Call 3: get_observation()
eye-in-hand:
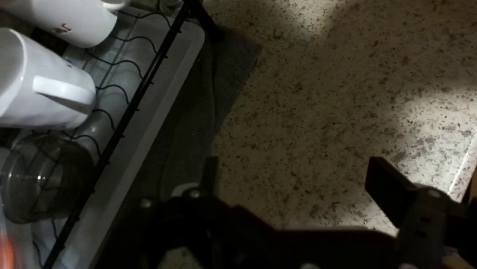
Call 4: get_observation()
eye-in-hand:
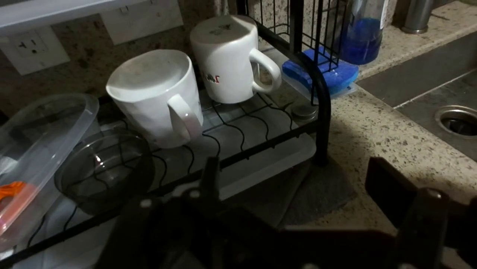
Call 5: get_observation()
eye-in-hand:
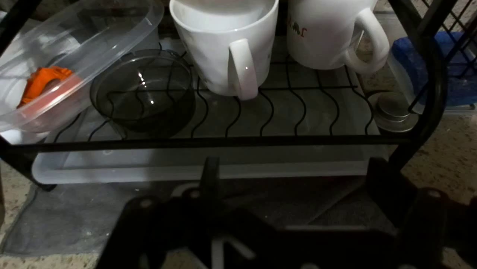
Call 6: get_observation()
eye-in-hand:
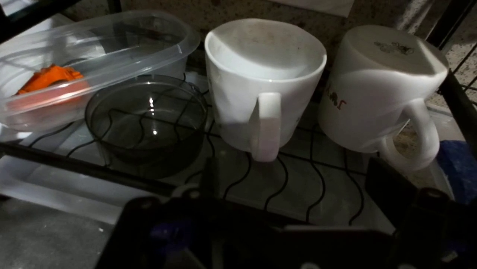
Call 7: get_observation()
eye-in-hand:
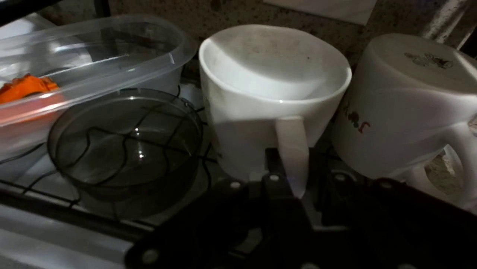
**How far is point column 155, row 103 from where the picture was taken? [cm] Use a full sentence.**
In this image, the depth of point column 155, row 103 is roughly 24.7 cm.

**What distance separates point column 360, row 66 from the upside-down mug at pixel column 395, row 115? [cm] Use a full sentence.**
Between point column 360, row 66 and the upside-down mug at pixel column 395, row 115, the distance is 5.1 cm.

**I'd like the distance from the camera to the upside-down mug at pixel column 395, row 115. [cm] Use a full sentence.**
Measured from the camera, the upside-down mug at pixel column 395, row 115 is 20.5 cm away.

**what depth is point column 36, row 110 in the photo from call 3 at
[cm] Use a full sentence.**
Relative to the camera, point column 36, row 110 in the photo from call 3 sits at a depth of 29.0 cm.

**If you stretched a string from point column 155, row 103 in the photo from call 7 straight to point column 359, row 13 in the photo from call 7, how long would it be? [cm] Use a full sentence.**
The actual distance between point column 155, row 103 in the photo from call 7 and point column 359, row 13 in the photo from call 7 is close to 22.8 cm.

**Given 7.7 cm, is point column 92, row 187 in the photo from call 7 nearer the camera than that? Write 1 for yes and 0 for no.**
0

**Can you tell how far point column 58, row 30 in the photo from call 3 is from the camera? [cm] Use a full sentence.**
Point column 58, row 30 in the photo from call 3 has a depth from the camera of 34.5 cm.

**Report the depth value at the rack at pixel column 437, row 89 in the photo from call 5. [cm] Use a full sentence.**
The depth at the rack at pixel column 437, row 89 in the photo from call 5 is 22.4 cm.

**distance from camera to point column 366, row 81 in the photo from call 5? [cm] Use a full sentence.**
The camera's distance to point column 366, row 81 in the photo from call 5 comes out to 40.5 cm.

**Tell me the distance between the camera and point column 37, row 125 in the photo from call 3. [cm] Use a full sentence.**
In camera coordinates, point column 37, row 125 in the photo from call 3 has a depth of 31.5 cm.

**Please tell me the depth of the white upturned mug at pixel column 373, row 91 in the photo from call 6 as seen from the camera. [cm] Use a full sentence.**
The white upturned mug at pixel column 373, row 91 in the photo from call 6 is at a depth of 24.5 cm.

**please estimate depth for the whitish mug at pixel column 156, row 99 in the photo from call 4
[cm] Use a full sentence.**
The distance between the lens and the whitish mug at pixel column 156, row 99 in the photo from call 4 is 29.5 cm.

